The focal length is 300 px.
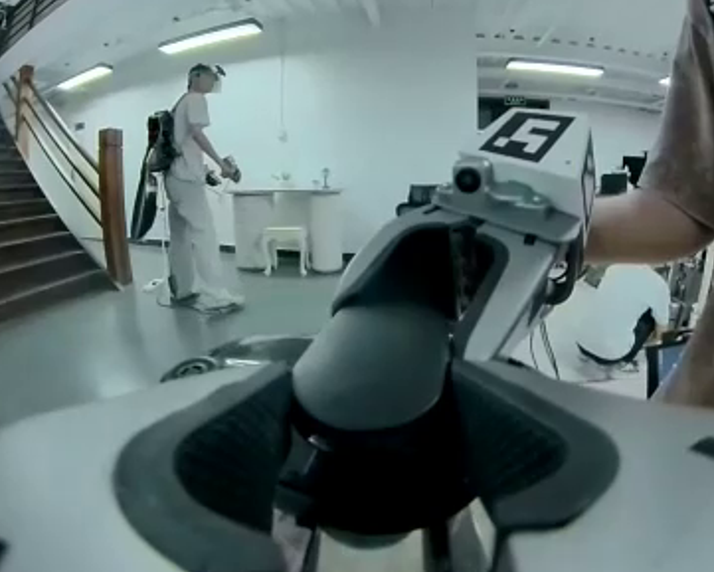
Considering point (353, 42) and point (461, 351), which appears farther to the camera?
point (353, 42)

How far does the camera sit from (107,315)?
1.691 m

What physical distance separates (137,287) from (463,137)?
10.310 feet

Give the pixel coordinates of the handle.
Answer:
(370,355)

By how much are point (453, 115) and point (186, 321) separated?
9.018 feet

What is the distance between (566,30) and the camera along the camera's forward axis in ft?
6.738

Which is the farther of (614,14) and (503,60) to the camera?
(503,60)

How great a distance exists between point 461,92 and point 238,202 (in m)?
2.364

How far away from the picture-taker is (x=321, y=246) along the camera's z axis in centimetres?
261.1

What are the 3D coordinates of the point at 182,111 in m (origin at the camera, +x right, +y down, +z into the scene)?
(-1.118, -1.041, 1.509)

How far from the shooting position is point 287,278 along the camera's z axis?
2586 mm

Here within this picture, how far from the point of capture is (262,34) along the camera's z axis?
7.789 ft

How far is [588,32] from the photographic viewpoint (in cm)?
198.2

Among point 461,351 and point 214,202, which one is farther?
point 214,202

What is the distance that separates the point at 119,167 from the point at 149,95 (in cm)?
177.8

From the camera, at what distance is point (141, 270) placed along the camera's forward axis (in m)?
2.551

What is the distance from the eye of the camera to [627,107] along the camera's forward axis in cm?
308.5

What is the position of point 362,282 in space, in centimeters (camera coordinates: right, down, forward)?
(0.3, -0.2, 17.6)
